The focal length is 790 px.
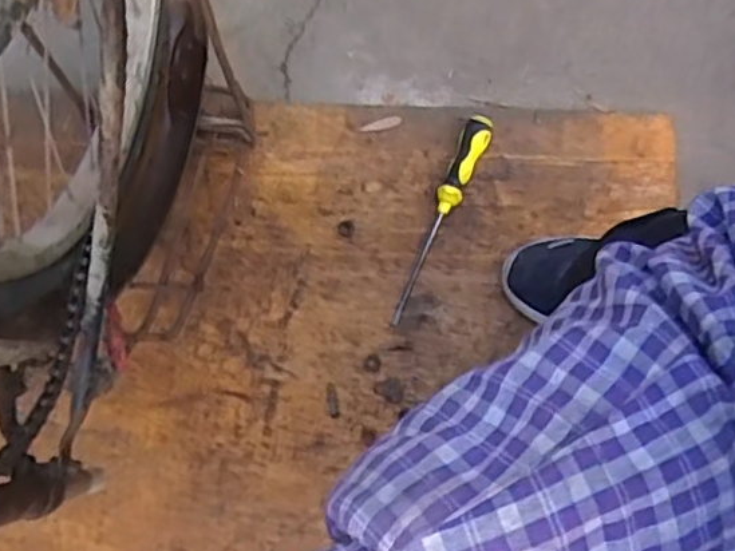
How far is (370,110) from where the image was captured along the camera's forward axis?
894 millimetres

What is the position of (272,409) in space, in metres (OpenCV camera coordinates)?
(-0.097, 0.138, 0.846)

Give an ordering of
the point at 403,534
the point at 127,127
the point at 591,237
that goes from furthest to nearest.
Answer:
the point at 591,237
the point at 127,127
the point at 403,534

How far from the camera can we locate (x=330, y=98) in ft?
3.031

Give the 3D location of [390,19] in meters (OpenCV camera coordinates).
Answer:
(0.028, -0.315, 0.947)

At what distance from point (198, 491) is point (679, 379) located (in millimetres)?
668

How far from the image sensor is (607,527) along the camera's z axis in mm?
242

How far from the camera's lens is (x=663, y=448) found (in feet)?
0.813

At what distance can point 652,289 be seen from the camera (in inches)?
11.39

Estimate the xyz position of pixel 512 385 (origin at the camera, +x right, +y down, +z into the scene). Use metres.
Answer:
(0.050, 0.038, 0.272)

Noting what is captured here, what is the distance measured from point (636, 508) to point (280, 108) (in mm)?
735

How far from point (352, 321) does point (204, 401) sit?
174mm

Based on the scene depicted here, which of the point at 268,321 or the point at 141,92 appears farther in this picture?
the point at 268,321

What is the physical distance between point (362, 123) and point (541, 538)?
2.307 ft

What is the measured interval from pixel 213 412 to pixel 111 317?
22.3cm

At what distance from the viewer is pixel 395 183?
2.878ft

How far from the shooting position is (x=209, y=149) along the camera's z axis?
878 mm

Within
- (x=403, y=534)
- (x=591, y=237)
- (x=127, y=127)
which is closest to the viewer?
(x=403, y=534)

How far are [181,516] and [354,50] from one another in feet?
1.808

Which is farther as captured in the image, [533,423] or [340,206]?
[340,206]

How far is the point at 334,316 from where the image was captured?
85.8 cm

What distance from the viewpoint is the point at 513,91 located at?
0.914 m

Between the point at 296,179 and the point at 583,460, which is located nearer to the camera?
the point at 583,460
